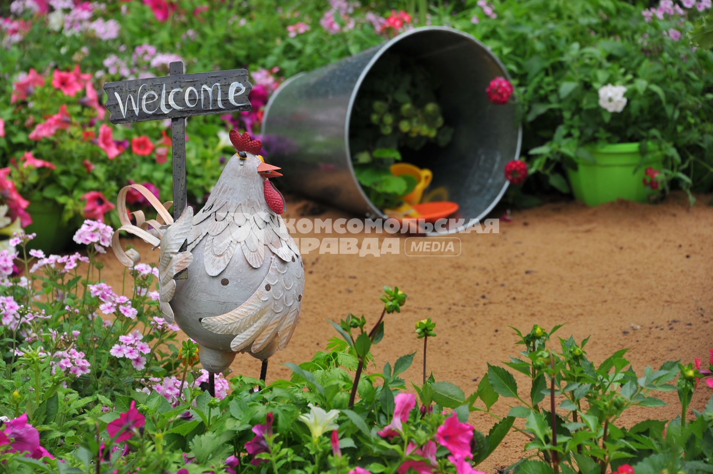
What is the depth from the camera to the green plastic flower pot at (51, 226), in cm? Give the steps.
Opposite edges: (48, 200), (48, 254)
True size across the line of sight ≈ 26.7 cm
Apparent size = 254 − 200 = 54 px
Focal length ≈ 1290 px
Depth = focal length × true size ÷ apparent size = 1290 × 26.7 ÷ 54 = 637.8 cm
